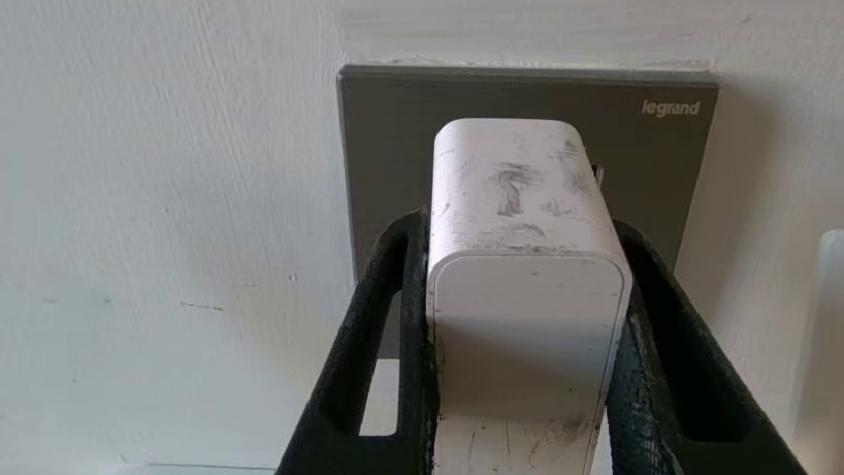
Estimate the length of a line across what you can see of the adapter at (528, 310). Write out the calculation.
Physical span ≈ 2.9 cm
Edges: (427, 310), (626, 310)
Apparent span = 626 - 427 = 199 px
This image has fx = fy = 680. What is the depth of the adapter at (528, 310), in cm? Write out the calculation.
Distance from the camera = focal length · physical span / apparent span = 680 · 2.9 / 199 = 9.9 cm
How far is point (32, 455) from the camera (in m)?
0.255
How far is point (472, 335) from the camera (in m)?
0.103
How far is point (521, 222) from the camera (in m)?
0.100
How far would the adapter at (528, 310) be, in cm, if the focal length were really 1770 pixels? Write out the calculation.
Distance from the camera = focal length · physical span / apparent span = 1770 · 2.9 / 199 = 25.8 cm
